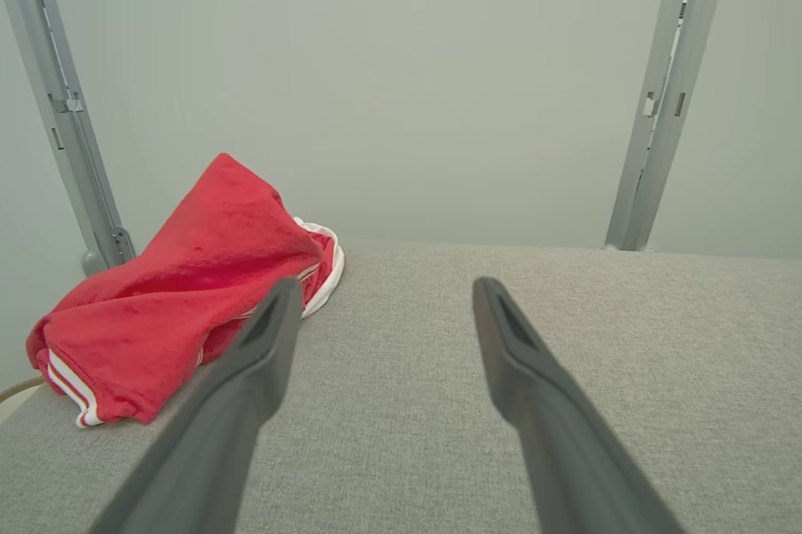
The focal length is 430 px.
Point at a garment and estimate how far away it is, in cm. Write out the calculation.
Pixel: (183, 316)
Edge pixels: (78, 406), (289, 213)
Size in the image = √((289 - 78)² + (406 - 213)²) = 286 px
True size ≈ 19.9 cm
Distance from the camera = focal length × true size / size in the image = 430 × 19.9 / 286 = 29.9 cm
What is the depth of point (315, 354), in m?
0.326
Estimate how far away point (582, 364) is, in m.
0.302
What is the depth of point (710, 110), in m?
0.655
